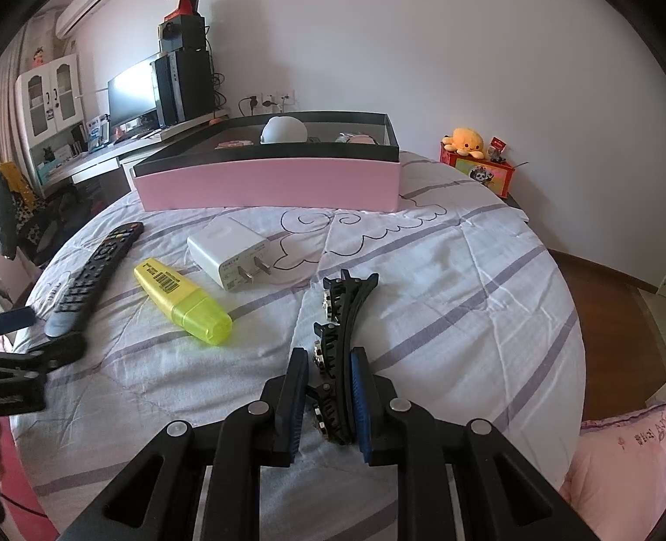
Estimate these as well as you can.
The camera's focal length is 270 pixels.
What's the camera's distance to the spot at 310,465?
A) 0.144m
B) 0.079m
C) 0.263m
B

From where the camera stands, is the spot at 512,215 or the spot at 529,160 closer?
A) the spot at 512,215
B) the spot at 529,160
A

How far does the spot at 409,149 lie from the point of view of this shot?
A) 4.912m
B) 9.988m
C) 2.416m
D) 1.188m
D

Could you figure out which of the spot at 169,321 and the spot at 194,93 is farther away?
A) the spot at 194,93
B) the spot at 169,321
A

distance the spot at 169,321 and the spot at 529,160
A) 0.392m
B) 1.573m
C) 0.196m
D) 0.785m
B

